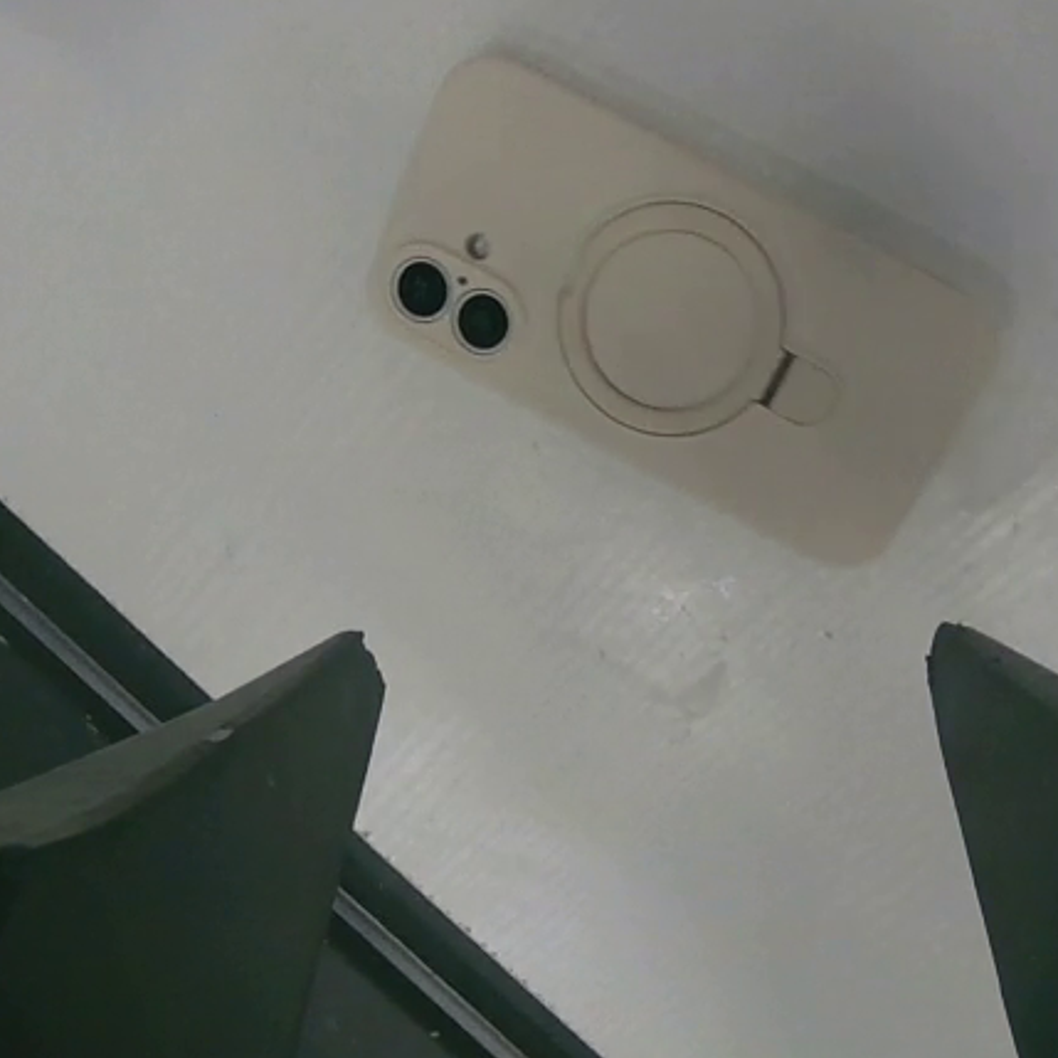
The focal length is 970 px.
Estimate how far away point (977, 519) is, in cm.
24.7
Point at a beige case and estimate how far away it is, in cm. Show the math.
Location: (721, 339)
Edges: (405, 175), (938, 450)
Span in the image = √((938 − 405)² + (450 − 175)²) = 600 px
Physical span ≈ 15.3 cm
Depth = focal length × physical span / span in the image = 970 × 15.3 / 600 = 24.7 cm
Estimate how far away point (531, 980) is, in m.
0.31
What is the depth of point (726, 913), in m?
0.29
